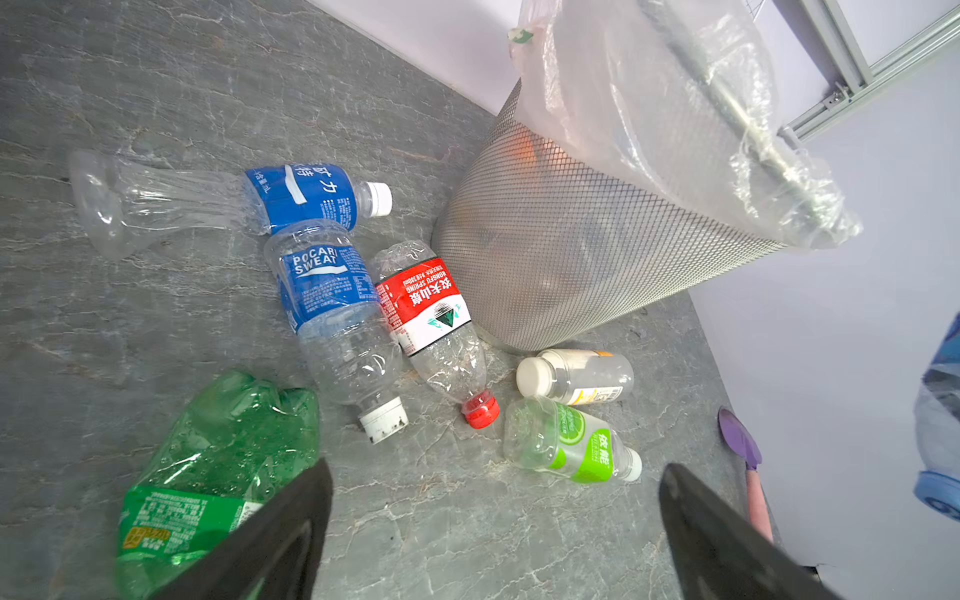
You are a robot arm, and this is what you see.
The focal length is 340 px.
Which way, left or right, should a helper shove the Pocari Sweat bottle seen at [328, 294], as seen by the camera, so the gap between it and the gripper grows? Left.
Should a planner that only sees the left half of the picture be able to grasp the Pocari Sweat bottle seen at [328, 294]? Yes.
